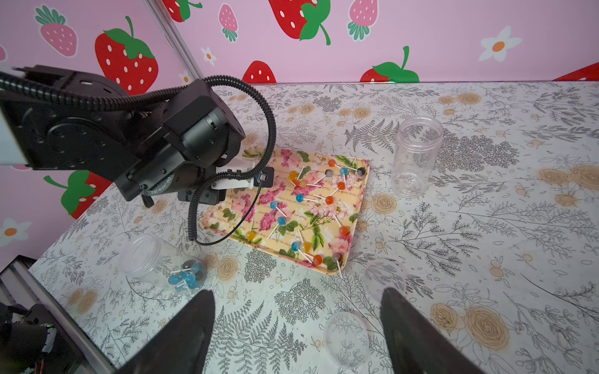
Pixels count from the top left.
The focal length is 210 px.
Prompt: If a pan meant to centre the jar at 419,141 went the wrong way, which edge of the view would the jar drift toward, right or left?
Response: right

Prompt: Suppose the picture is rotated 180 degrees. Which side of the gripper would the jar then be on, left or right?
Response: left

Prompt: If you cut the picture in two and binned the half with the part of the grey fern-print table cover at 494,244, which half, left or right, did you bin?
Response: right

